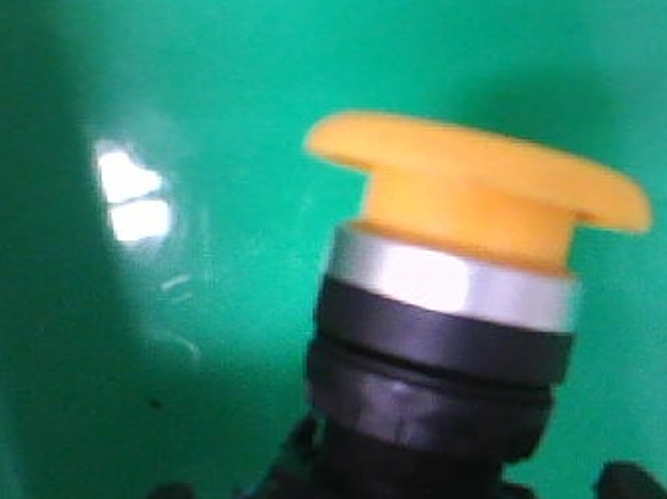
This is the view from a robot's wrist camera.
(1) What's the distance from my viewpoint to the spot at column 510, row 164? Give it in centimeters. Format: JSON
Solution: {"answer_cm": 9.5}
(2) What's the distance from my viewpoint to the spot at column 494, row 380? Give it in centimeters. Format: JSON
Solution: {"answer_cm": 9.7}
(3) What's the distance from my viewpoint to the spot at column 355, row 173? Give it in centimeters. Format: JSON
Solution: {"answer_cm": 15.1}
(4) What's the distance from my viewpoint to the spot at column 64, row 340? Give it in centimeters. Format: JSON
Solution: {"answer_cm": 15.3}
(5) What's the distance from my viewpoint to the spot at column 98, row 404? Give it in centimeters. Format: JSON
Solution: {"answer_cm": 15.4}
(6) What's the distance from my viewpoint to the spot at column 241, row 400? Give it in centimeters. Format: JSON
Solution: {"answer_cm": 15.4}
